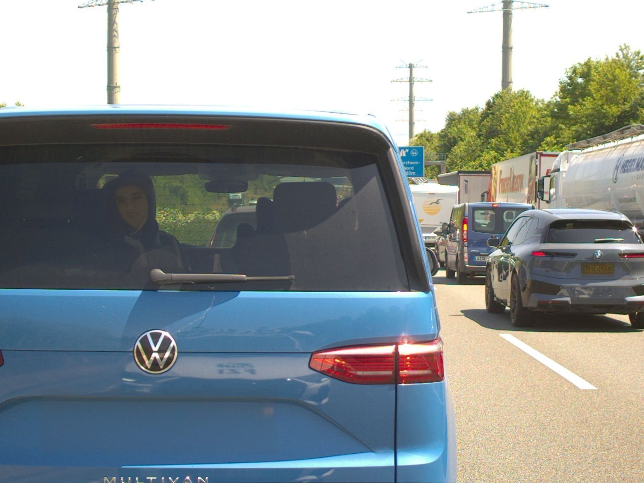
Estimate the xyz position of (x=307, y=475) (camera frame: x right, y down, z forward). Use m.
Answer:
(-0.04, 0.69, 4.12)

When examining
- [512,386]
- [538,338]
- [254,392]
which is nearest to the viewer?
[254,392]

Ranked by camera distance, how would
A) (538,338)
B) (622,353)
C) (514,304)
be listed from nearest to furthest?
1. (622,353)
2. (538,338)
3. (514,304)

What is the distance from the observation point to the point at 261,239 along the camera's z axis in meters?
4.30

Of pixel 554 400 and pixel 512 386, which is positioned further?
pixel 512 386

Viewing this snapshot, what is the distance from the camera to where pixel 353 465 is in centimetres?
413

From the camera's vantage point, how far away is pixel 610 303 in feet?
60.5

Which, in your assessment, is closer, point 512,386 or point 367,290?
point 367,290

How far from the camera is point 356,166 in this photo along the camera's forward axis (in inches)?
164

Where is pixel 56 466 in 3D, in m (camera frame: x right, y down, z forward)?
(-0.79, 0.67, 4.13)

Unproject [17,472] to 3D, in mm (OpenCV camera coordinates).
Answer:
(-905, 684, 4111)

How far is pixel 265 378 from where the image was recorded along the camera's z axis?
13.3ft

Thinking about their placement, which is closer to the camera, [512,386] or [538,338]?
[512,386]

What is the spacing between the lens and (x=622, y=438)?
9.65 metres

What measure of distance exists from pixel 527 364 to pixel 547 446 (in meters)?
5.33

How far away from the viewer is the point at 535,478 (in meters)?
8.08

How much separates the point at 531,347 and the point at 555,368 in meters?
2.47

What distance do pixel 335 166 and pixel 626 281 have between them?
14.9m

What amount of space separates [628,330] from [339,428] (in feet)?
51.0

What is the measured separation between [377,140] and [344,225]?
28 centimetres

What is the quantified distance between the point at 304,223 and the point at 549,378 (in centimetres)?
933

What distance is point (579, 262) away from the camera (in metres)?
18.4

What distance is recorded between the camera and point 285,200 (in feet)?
13.7
